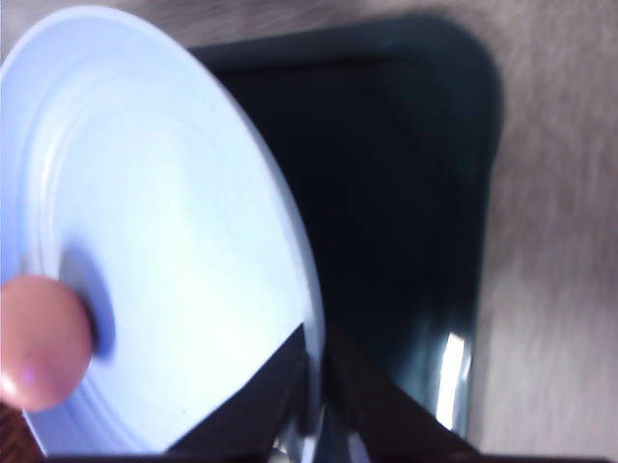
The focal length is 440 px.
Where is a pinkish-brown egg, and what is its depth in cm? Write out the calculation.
Pixel: (39, 339)
Edge pixels: (47, 278), (47, 408)
Size in the image = 408 − 278 = 130 px
True size ≈ 5.6 cm
Depth = focal length × true size ÷ size in the image = 440 × 5.6 ÷ 130 = 19.0 cm
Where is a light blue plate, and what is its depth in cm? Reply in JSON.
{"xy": [174, 193], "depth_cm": 15.4}
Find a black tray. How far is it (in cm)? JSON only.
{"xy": [386, 193], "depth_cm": 12.9}
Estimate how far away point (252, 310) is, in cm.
14.2
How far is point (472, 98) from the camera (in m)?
0.110
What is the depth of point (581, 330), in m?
0.111
